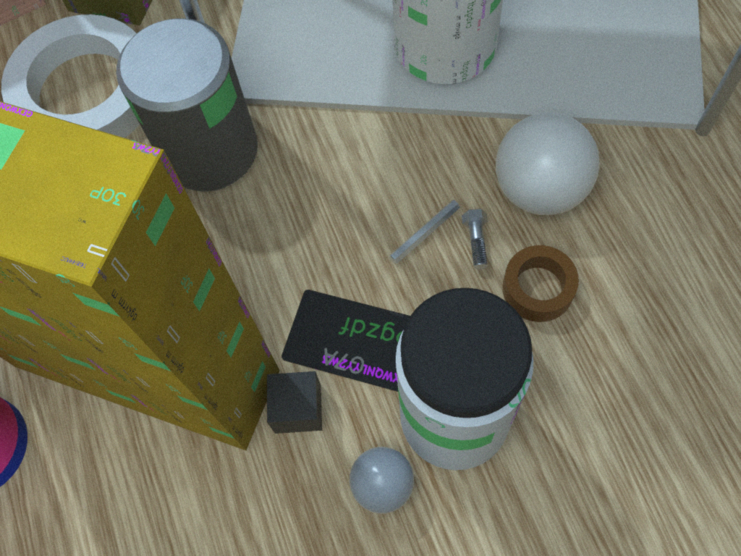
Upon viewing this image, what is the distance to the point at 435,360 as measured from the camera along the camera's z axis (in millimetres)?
405

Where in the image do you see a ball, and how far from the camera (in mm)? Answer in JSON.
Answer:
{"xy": [381, 480], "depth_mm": 486}

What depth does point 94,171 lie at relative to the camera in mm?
300

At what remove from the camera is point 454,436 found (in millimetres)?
432

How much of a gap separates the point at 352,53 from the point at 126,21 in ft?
0.633

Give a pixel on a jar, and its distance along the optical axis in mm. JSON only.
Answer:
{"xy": [462, 376], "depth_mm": 401}

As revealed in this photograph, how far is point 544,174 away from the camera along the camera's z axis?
53.7 cm

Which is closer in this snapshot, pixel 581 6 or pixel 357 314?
pixel 357 314

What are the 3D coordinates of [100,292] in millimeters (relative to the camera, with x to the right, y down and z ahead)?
(-95, 5, 290)

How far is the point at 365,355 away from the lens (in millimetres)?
558

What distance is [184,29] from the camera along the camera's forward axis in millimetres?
538

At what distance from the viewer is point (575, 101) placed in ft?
2.041

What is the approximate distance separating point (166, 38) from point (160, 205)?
0.262 meters

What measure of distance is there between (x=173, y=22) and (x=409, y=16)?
16.1 cm

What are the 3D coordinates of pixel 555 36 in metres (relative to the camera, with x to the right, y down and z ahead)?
(0.145, -0.190, 0.647)

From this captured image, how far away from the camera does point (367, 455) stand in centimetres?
49.8

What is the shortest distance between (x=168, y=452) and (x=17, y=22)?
0.397 metres

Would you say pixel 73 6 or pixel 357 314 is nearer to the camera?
pixel 357 314

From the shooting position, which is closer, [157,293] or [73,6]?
[157,293]
